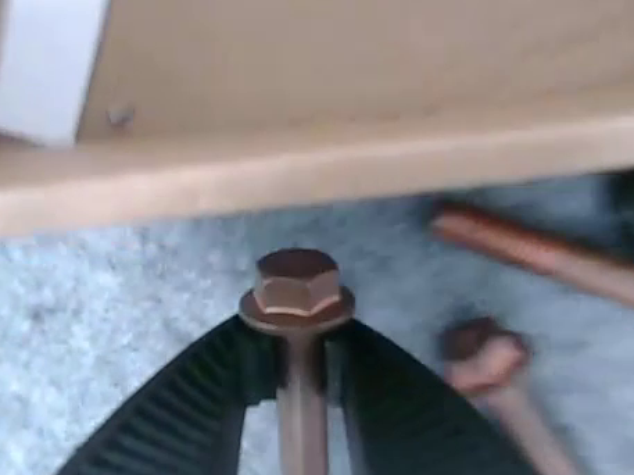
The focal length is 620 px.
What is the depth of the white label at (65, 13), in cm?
12.4
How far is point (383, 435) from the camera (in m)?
0.092
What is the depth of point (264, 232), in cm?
13.6
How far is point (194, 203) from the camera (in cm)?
6.7
